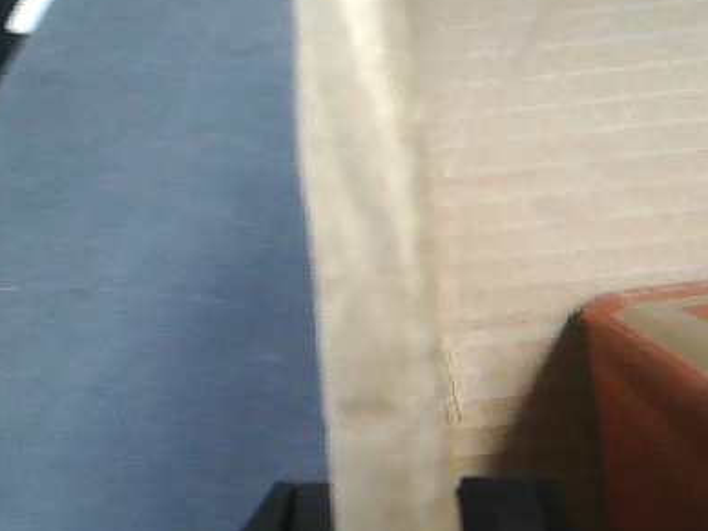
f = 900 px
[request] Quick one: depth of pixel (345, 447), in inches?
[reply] 3.0 inches
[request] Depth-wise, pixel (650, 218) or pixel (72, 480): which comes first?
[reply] pixel (650, 218)
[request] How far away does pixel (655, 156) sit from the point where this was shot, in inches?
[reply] 9.7 inches
